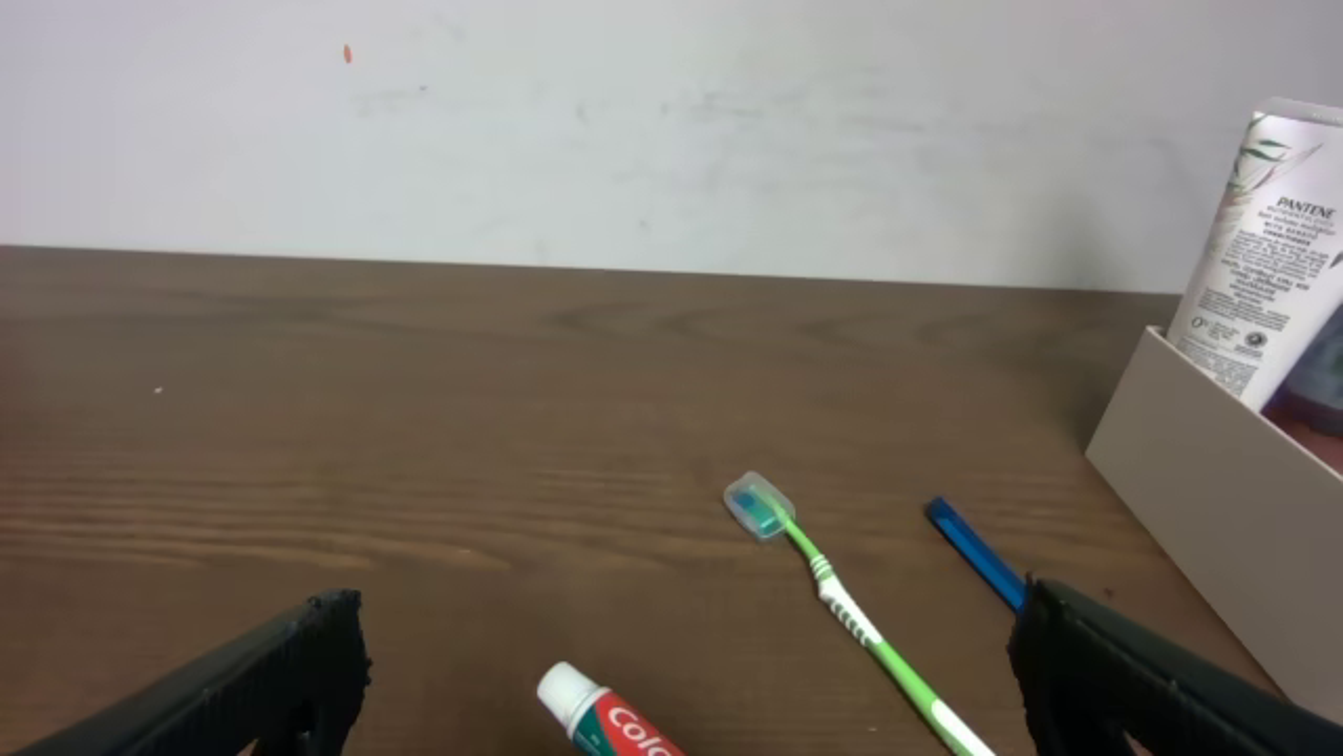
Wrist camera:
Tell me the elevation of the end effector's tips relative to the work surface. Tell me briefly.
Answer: The drop is 6.6 inches.
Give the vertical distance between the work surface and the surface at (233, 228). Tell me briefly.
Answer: It's 0.9 inches up.
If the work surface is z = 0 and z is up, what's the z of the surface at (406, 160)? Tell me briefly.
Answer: Its height is 3.5 inches.
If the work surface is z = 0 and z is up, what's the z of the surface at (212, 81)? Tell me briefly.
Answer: Its height is 5.5 inches.
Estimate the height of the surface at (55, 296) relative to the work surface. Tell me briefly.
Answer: Its height is 0.0 inches.
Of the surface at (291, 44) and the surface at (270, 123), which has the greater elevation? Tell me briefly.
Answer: It's the surface at (291, 44).
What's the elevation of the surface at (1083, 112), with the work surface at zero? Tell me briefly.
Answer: It's 6.3 inches up.
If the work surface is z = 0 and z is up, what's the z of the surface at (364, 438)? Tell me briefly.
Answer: It's 0.0 inches up.
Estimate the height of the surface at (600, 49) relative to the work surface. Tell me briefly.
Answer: Its height is 7.1 inches.
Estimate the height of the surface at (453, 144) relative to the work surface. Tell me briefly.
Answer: Its height is 4.1 inches.
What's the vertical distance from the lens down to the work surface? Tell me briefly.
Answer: It's 9.7 inches up.
